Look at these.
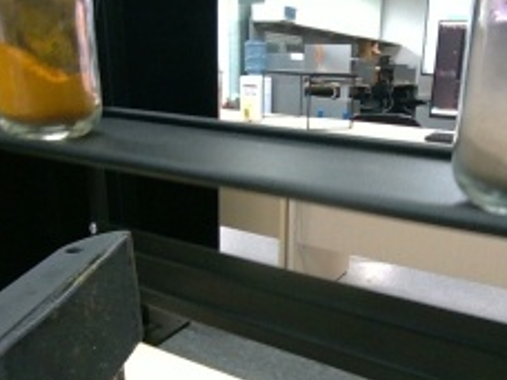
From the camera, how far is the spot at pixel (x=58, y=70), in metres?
About 0.26 m
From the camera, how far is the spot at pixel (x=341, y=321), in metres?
About 0.27 m
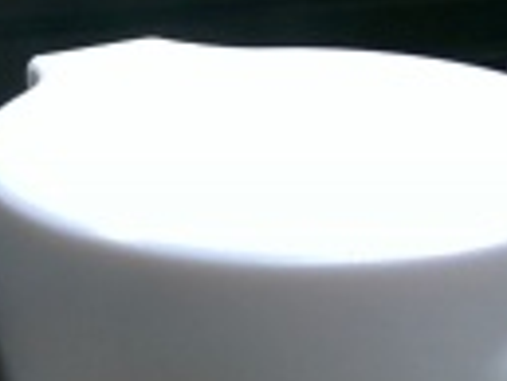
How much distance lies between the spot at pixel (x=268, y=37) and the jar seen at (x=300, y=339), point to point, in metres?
About 0.27 m
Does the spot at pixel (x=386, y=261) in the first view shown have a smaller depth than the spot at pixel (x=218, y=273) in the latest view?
No
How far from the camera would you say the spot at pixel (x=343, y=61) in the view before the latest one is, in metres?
About 4.70 m
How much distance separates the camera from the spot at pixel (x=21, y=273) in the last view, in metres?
About 0.06 m
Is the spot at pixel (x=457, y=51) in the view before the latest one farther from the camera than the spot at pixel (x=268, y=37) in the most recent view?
Yes
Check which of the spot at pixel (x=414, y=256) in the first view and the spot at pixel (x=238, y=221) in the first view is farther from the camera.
The spot at pixel (x=238, y=221) in the first view
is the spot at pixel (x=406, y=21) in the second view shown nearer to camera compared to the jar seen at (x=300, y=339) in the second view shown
No
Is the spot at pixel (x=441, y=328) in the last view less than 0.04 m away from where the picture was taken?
No
